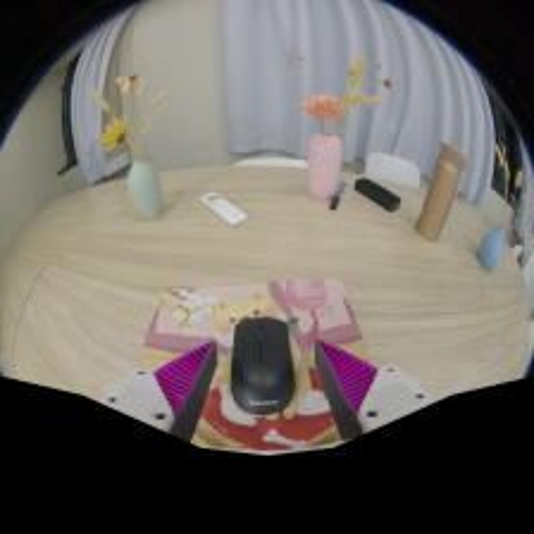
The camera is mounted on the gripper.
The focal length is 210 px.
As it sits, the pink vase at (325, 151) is 14.2 centimeters tall.
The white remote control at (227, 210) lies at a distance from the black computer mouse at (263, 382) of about 32.6 centimeters.
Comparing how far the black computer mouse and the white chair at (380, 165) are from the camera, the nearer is the black computer mouse.
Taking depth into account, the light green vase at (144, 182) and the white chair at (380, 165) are 98.2 centimeters apart.
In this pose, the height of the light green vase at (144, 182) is 12.7 centimeters.
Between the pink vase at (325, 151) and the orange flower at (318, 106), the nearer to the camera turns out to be the orange flower.
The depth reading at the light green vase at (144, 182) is 32.8 centimeters.
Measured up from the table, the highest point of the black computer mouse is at 3.9 centimeters.
